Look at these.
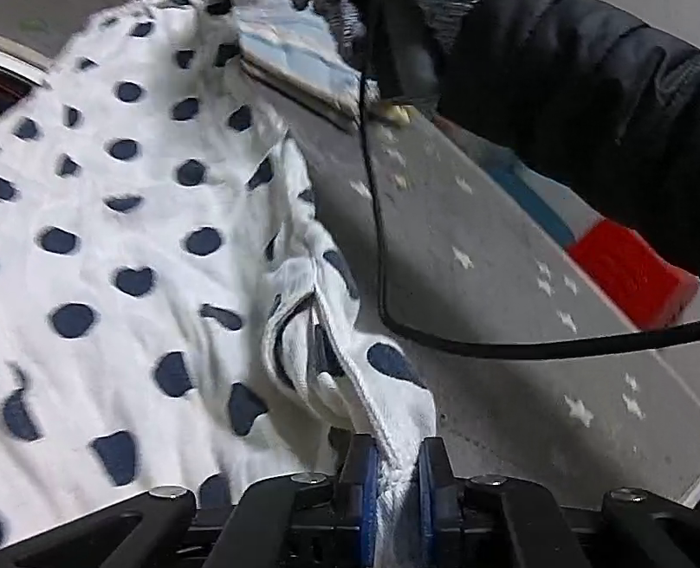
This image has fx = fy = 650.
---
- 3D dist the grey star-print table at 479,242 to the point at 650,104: 27.0 centimetres
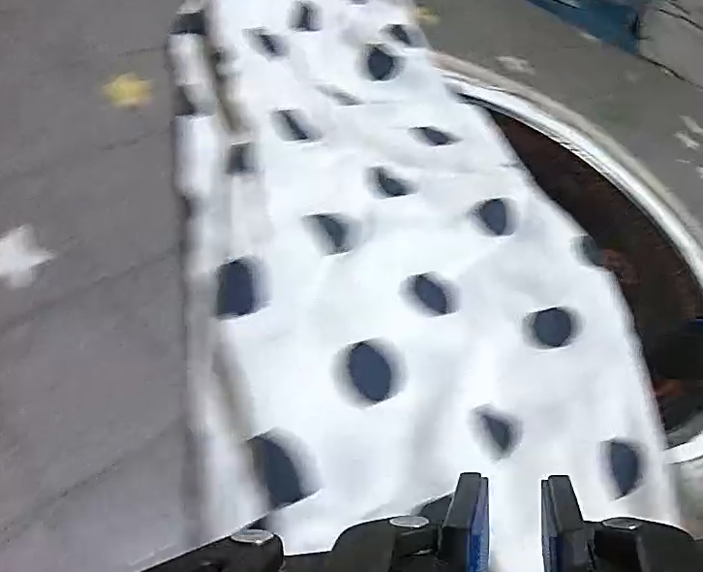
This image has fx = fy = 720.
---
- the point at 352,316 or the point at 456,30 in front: the point at 352,316
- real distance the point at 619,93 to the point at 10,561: 54.8 centimetres
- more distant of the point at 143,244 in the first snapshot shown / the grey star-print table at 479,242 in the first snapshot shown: the grey star-print table at 479,242 in the first snapshot shown
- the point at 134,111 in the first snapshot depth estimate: 37.4 centimetres
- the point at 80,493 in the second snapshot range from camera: 18.3 centimetres
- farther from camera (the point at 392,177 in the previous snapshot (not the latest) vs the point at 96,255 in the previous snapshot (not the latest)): the point at 392,177 in the previous snapshot (not the latest)
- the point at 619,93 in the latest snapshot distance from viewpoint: 55.3 centimetres
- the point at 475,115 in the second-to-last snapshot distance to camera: 36.3 centimetres
